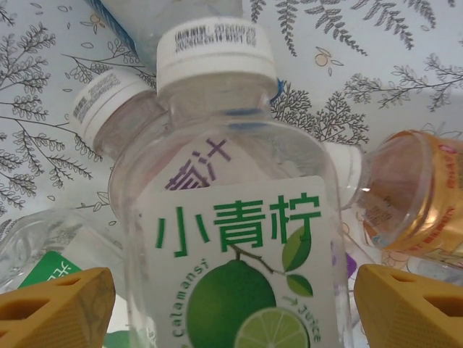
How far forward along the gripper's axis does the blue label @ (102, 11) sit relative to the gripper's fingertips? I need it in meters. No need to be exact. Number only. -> 0.07
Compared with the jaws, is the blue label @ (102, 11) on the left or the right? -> left
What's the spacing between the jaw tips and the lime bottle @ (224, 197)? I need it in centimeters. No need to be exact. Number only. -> 3
